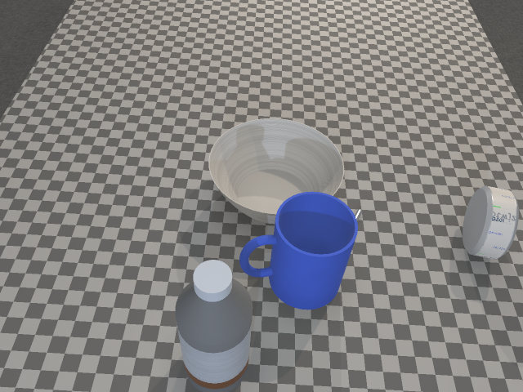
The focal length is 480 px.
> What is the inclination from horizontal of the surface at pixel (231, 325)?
59 deg
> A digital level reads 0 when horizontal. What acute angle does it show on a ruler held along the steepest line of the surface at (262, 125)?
69 deg
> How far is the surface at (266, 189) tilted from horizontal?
0 deg
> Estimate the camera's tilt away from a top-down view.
41 deg
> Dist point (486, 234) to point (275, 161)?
28.4 centimetres
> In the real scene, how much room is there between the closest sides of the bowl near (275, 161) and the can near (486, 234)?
16.4 centimetres
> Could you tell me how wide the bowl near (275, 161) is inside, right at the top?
16.7 centimetres
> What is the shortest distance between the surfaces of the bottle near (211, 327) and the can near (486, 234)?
28.8 centimetres
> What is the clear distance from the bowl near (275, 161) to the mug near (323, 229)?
0.5 centimetres
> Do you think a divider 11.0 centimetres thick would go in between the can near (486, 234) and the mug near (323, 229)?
yes
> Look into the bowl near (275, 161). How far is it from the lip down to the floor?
6.3 centimetres
